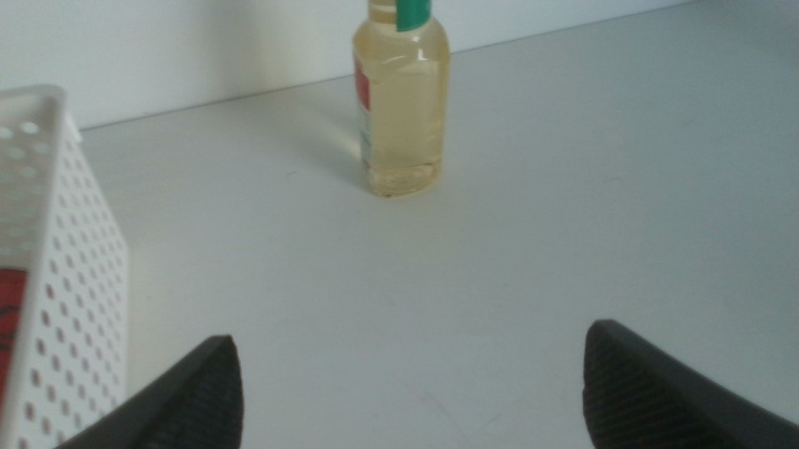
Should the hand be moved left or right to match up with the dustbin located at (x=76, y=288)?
Easy: left.
